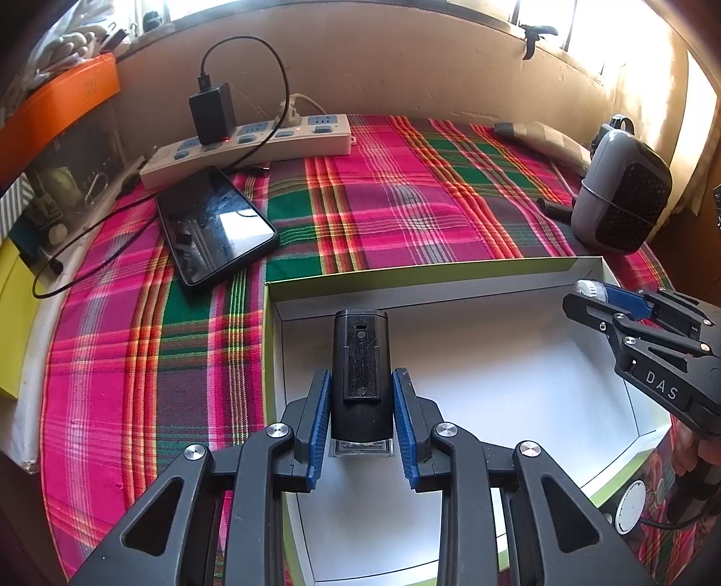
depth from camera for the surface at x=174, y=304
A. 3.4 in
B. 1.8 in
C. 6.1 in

C.

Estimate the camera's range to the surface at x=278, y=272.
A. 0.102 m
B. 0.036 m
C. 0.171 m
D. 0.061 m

C.

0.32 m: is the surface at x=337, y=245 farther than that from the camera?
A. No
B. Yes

A.

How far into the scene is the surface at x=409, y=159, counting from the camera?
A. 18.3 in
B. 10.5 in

B.

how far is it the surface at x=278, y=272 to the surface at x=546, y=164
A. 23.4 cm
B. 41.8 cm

B.

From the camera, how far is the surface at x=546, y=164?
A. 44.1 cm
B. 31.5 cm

B.

